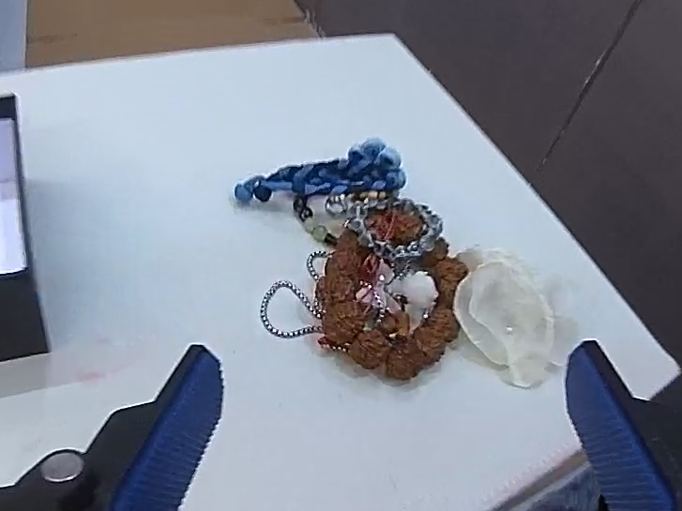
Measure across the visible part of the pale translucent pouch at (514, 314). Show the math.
Physical size ~ 5.2 cm
Endpoints: (460, 329), (552, 305)
Size in pixels = sqrt((552 - 460)**2 + (329 - 305)**2) = 95 px
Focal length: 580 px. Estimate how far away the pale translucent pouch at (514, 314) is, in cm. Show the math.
Distance = focal length * physical size / size in pixels = 580 * 5.2 / 95 = 31.7 cm
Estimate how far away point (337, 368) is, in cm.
27.1
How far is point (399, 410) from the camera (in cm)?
26.4
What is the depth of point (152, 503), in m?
0.076
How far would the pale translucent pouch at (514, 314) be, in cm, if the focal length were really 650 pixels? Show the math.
Distance = focal length * physical size / size in pixels = 650 * 5.2 / 95 = 35.6 cm
